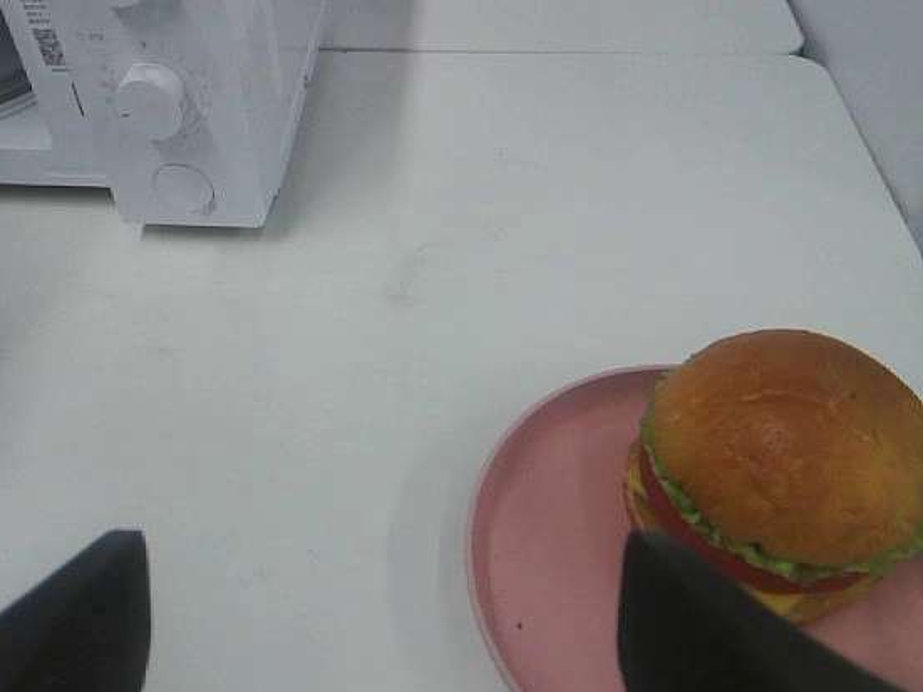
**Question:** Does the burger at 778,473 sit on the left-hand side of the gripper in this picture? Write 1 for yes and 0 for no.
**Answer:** 0

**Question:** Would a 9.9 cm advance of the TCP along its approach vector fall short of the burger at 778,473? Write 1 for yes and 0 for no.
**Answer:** 1

